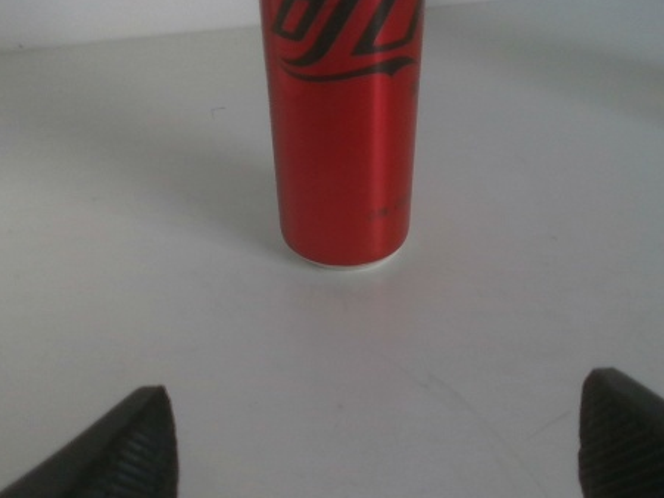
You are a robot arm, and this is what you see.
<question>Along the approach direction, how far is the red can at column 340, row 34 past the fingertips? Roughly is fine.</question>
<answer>Approximately 0.12 metres.</answer>
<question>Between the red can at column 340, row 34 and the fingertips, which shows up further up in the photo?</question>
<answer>The red can at column 340, row 34.</answer>
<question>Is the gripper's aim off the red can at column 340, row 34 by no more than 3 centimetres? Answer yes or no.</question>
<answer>No.</answer>
